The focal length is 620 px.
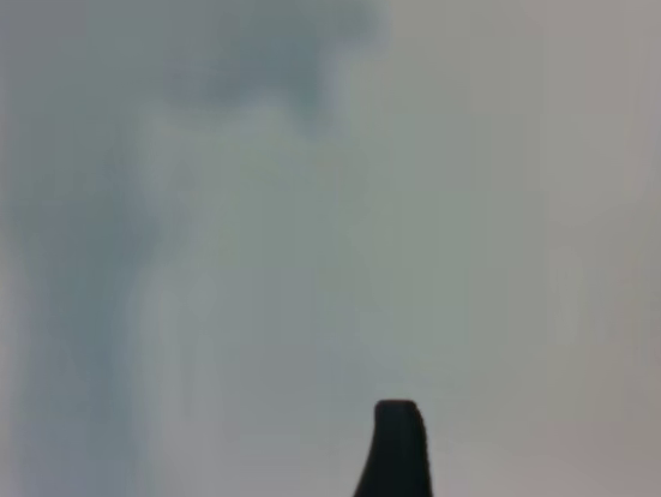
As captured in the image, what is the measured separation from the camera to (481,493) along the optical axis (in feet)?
1.077

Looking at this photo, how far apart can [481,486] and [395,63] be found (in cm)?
22.3

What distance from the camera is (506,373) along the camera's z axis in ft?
1.070

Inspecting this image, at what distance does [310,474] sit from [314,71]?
8.05 inches

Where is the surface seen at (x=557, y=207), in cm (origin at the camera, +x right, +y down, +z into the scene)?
(11.7, -2.2, 32.3)

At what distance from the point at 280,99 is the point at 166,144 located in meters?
0.060

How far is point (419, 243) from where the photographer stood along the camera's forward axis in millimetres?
318

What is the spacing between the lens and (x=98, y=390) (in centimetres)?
31.0

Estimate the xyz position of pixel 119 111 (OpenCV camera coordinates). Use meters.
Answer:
(-0.103, -0.067, 0.300)

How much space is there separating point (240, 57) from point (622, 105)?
0.647ft

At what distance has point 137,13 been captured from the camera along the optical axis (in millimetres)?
298

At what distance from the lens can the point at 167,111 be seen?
30.2cm

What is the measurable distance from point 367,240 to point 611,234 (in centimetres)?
12.8

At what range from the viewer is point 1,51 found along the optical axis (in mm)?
294

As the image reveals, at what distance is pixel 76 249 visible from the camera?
0.304m

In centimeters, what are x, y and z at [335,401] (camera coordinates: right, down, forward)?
(0.2, 7.8, 32.0)

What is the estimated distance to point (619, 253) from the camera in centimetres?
32.9

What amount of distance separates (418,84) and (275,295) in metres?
0.129
